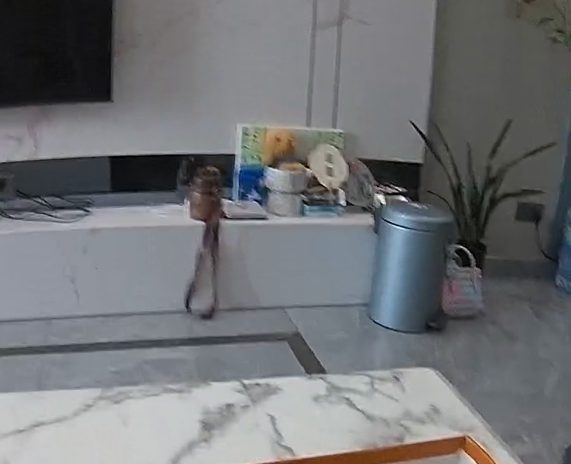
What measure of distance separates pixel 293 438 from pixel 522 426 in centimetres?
99.2

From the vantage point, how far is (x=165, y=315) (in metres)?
1.752

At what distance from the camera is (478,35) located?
2157 millimetres

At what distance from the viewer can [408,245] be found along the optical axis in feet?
5.825

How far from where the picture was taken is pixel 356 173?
6.875 feet

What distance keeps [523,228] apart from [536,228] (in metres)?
0.080

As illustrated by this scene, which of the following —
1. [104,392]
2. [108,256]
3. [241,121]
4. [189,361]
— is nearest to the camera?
[104,392]

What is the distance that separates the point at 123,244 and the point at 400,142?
3.537ft

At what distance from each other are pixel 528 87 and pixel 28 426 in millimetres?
2334

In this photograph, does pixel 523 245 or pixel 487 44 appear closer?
pixel 487 44

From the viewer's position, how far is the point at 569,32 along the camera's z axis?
89.36 inches

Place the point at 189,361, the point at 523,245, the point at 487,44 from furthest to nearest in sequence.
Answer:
1. the point at 523,245
2. the point at 487,44
3. the point at 189,361

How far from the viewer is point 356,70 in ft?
6.587

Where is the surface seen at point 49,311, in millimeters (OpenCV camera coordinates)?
(-718, 226, 1657)

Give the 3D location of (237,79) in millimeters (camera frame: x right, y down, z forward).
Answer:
(-149, -518, 1900)

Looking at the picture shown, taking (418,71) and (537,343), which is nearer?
(537,343)

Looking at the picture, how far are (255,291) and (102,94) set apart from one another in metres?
0.795

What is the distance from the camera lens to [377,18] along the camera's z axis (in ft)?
6.483

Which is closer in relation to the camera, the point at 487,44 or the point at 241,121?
the point at 241,121

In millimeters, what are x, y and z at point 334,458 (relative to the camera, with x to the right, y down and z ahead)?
(38, 163, 398)

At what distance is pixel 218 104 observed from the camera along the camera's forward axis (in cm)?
190.1

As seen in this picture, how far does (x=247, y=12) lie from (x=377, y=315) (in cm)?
108.9

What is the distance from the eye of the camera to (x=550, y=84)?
2.306 m
